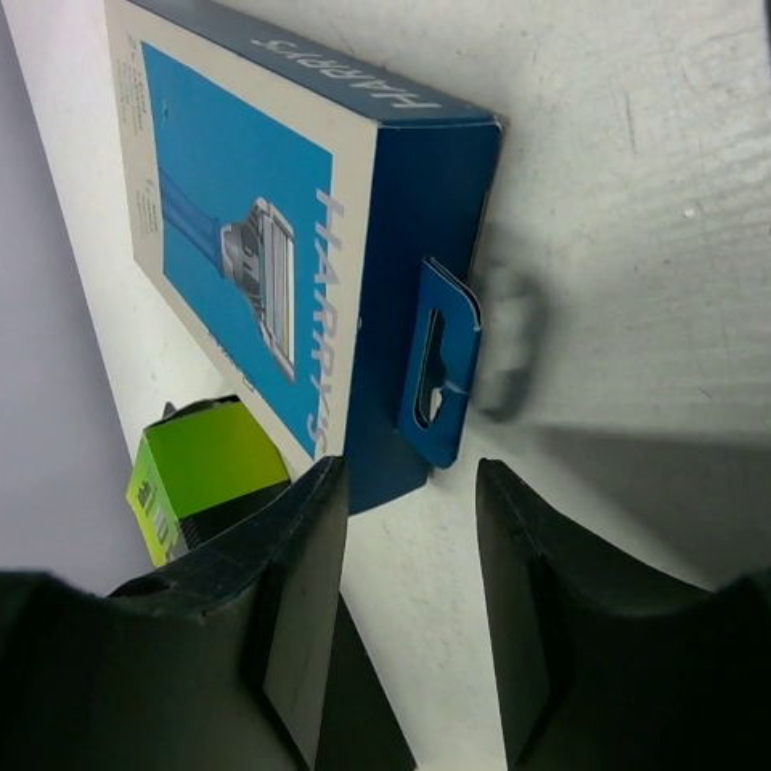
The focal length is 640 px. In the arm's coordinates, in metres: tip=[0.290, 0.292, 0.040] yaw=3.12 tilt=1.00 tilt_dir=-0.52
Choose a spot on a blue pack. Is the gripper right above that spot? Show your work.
Blue pack: pixel (307, 185)
Where the gripper would land: (446, 444)
Gap right in the picture ≈ -0.036 m
Gap up in the picture ≈ 0.059 m
Picture right, in the arm's axes = (cos(yaw), sin(yaw)) = (cos(3.12), sin(3.12)) = (-1.000, 0.022)
Picture up, in the arm's axes = (-sin(yaw), cos(yaw)) = (-0.022, -1.000)
Move = gap right * picture right + gap up * picture up = -0.036 * (-1.000, 0.022) + 0.059 * (-0.022, -1.000) = (0.035, -0.060) m
Goal = tip + move = (0.290, 0.292) + (0.035, -0.060) = (0.325, 0.232) m
Length of the move = sqrt(0.035^2 + (-0.060)^2) = 0.069 m
Lined up (within 0.02 m)? 0.069 >= 0.02, so no
